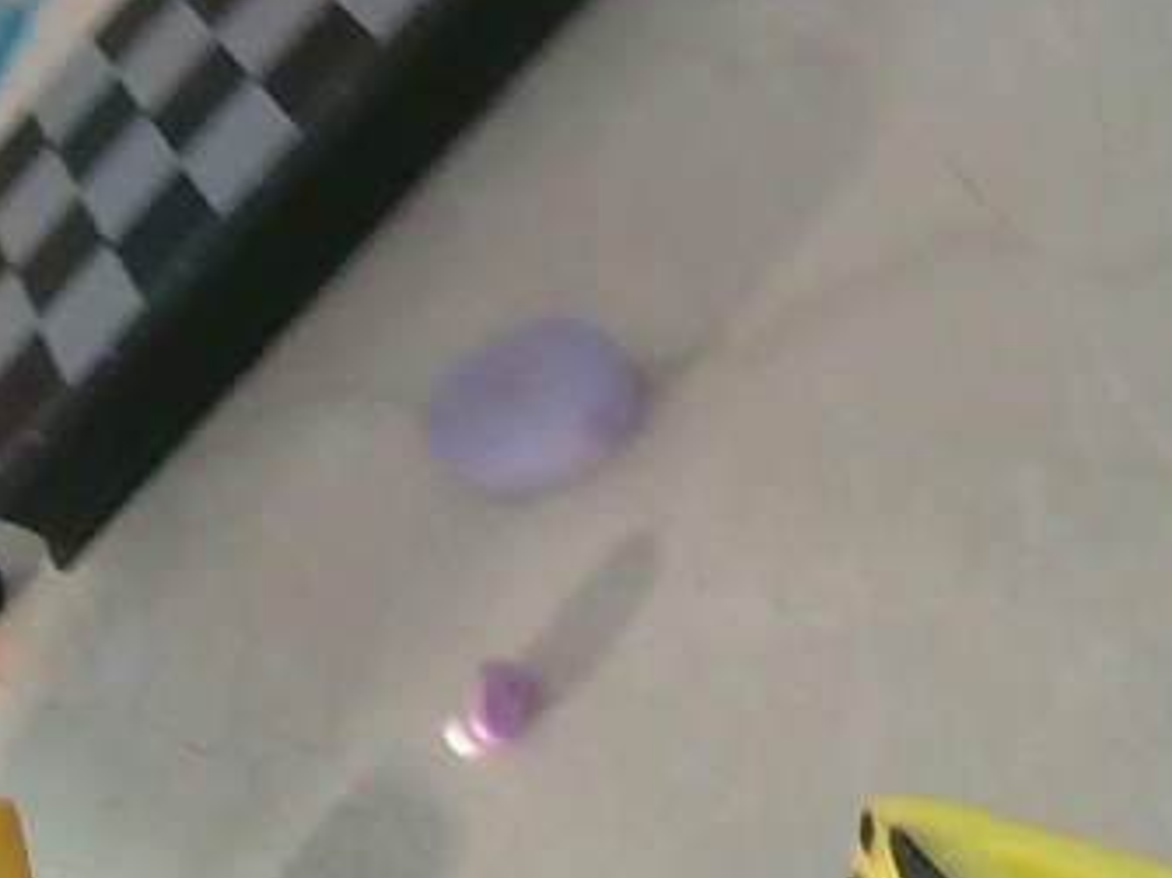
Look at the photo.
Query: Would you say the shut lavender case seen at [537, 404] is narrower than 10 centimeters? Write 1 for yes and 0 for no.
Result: 1
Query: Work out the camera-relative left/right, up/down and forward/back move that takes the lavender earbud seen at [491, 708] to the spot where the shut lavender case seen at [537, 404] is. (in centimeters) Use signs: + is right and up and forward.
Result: (1.3, 7.7, 1.5)
